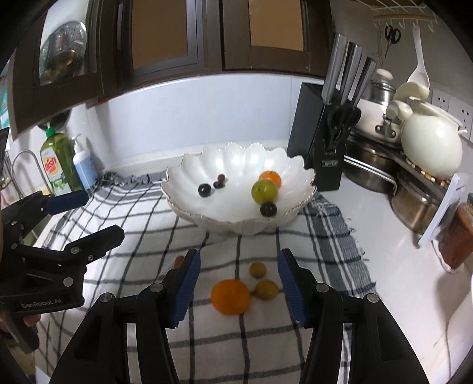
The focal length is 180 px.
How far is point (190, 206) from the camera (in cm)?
34.2
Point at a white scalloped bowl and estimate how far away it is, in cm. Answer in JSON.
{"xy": [230, 209], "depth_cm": 33.9}
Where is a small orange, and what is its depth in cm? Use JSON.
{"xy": [230, 295], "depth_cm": 18.2}
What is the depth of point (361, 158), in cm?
36.8
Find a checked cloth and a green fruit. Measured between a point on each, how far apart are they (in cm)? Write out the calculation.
Checked cloth: at (260, 346), depth ≈ 15.6 cm
Green fruit: at (265, 190), depth ≈ 31.7 cm
Gap in the image plane ≈ 18.3 cm
Depth gap = 31.7 - 15.6 = 16.1 cm
Distance = √(gap in the image plane² + depth gap²) = √(18.3² + 16.1²) = 24.4 cm
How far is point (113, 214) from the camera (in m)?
0.348
